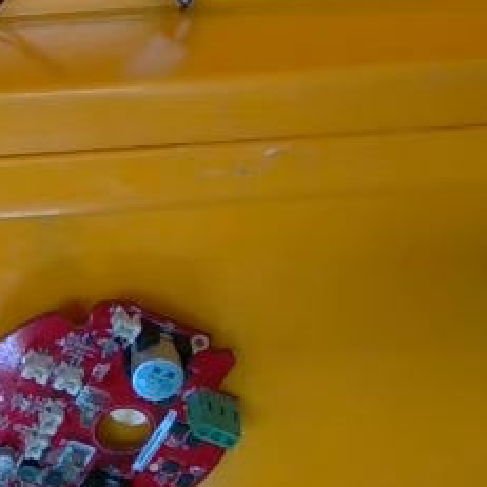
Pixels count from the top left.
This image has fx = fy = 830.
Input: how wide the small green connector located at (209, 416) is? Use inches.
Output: Maybe 0.7 inches.
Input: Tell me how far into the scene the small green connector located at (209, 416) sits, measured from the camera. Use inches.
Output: The depth is 10.6 inches.
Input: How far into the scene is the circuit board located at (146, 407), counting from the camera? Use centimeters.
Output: Around 27.5 centimeters.
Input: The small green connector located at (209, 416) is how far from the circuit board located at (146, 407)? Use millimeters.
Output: Estimated: 22 millimeters.
